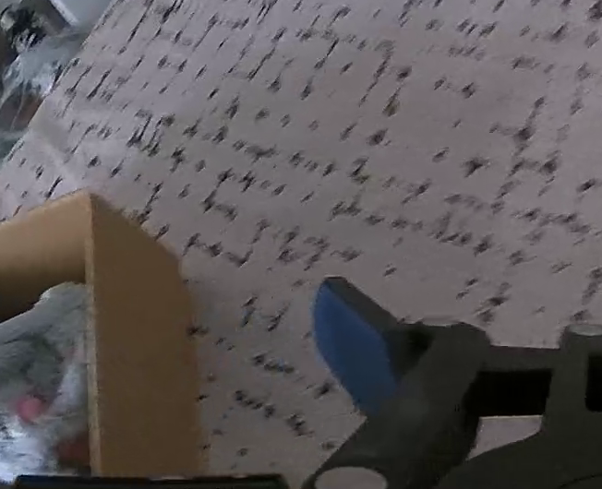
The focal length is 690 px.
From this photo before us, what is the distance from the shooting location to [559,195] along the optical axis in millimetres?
301

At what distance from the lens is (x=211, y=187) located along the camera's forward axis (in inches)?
15.45

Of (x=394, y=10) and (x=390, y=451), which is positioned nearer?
(x=390, y=451)

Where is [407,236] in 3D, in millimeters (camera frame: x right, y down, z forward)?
(51, -3, 328)

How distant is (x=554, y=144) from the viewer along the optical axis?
0.314 metres

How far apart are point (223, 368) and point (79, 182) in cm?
17.1

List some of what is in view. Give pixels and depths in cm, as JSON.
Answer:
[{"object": "patterned grey bedspread", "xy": [547, 66], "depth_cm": 33.5}]

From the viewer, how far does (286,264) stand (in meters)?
0.351

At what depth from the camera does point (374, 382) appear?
0.108m

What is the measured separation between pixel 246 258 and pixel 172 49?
0.586ft

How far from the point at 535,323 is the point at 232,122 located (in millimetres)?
219

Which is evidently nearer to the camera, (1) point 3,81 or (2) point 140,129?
(2) point 140,129

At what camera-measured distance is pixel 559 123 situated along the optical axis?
1.045ft

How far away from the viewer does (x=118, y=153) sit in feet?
1.399

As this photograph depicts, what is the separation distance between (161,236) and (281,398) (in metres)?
0.128

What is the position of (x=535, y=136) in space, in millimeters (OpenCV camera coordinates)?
(116, -48, 322)

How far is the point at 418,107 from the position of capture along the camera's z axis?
0.358 metres

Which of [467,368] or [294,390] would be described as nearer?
[467,368]
